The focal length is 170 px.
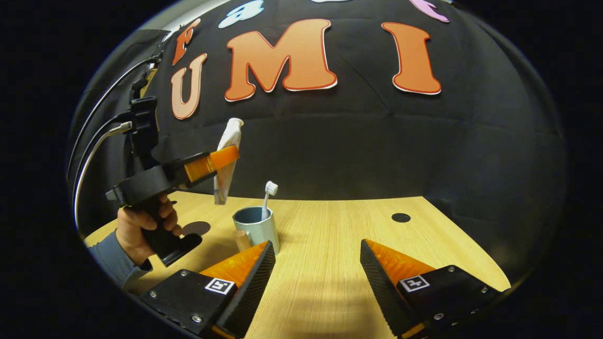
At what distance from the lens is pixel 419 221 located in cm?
36.6

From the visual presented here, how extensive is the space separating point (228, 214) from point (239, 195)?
154mm

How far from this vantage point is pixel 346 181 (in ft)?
1.739

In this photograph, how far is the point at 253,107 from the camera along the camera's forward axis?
50.0 centimetres

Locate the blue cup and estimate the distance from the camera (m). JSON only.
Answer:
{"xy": [257, 226], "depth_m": 0.288}

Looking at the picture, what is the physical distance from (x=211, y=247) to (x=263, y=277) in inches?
12.87

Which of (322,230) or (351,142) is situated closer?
(322,230)

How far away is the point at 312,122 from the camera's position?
0.479m

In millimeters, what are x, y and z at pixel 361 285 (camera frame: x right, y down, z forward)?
(99, 227, 214)

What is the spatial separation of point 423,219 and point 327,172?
1.115 ft

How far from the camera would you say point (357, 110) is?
17.07 inches

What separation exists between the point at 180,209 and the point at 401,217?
0.762 metres

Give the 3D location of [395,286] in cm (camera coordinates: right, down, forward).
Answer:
(5.0, 7.3, 6.1)

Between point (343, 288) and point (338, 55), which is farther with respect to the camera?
point (338, 55)

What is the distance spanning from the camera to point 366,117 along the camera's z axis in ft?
1.429

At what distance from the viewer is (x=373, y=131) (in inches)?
17.57

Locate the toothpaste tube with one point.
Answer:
(230, 136)

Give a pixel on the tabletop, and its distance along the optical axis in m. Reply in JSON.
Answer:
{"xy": [333, 251], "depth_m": 0.316}

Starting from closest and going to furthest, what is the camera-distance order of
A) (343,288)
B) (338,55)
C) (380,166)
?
(343,288)
(338,55)
(380,166)

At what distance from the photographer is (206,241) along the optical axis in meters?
0.350
